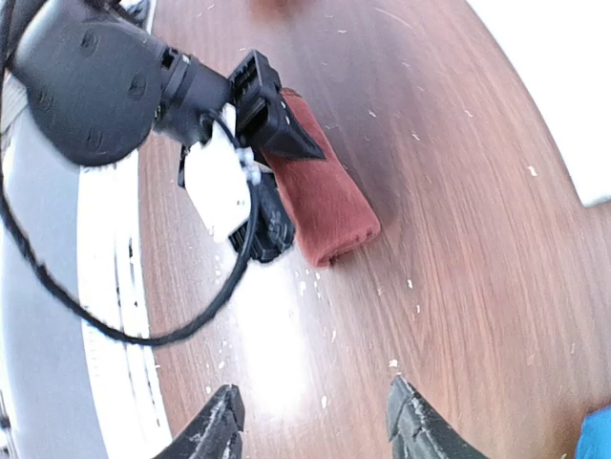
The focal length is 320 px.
the point at (68, 32) depth (from camera):
0.083 m
d(the point at (121, 266), the point at (439, 315)):
0.346 m
more remote of the point at (237, 205) and the point at (91, 122):
the point at (237, 205)
the point at (439, 315) range from camera:
0.241 m
depth to the point at (121, 266):
0.341 m
3D dist the point at (91, 122) to the point at (347, 365):
0.246 m
the point at (347, 365) camera range:
0.253 m
depth at the point at (352, 225):
0.230 m
